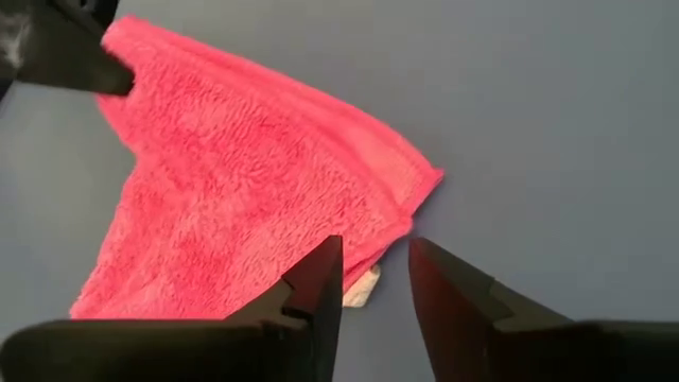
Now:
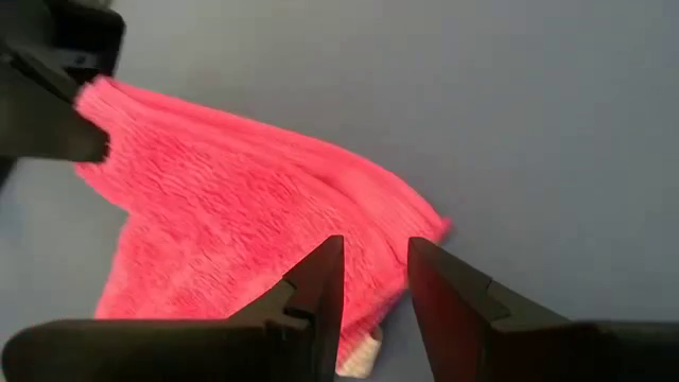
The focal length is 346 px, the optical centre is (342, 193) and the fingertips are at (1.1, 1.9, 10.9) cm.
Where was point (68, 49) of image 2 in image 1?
out of view
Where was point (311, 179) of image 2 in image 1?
[314, 133]
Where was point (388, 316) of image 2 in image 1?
[387, 255]
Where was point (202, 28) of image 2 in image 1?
out of view
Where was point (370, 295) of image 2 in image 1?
[370, 239]
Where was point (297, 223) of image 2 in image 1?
[302, 175]
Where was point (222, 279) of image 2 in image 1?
[226, 225]
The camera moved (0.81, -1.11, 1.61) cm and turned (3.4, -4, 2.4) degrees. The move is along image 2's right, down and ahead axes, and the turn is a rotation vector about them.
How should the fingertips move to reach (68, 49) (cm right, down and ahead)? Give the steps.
Same point in image 1: out of view, so can't triangulate
Depth by eye ~ 15.3 cm
Right of the camera ~ -12.3 cm
Down from the camera ~ -6.5 cm
From the fingertips = (right, down, depth) - fingertips = (-12.3, -6.5, 15.3) - (1.1, 1.9, 10.9) = (-13.4, -8.4, 4.4) cm
Between the fingers? no
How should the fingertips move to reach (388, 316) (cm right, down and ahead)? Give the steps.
Same point in image 1: (387, 255)
Lens distortion: small
Without the rotation = (387, 255) rotated by (-3.4, 4, -2.4) degrees = (416, 275)
Disparity in y = 275 - 316 = -41 px
Pixels from centre = 275 - 193 = 82 px
Depth = (focal length * move down - pixels from centre * move ahead) / disparity = (346 * (-1.11) - 82 * 1.61) / (-41) = (-384.06 - 132.02) / (-41) = -516.08 / (-41) = 12.6 cm
Right of the camera = (x - centre x) * depth / focal length = (388 - 342) * 12.6 / 346 = 1.7 cm
Down from the camera = (y - centre y) * depth / focal length = (316 - 193) * 12.6 / 346 = 4.5 cm
From the fingertips = (right, down, depth) - fingertips = (1.7, 4.5, 12.6) - (1.1, 1.9, 10.9) = (0.6, 2.6, 1.7) cm
Between the fingers? no
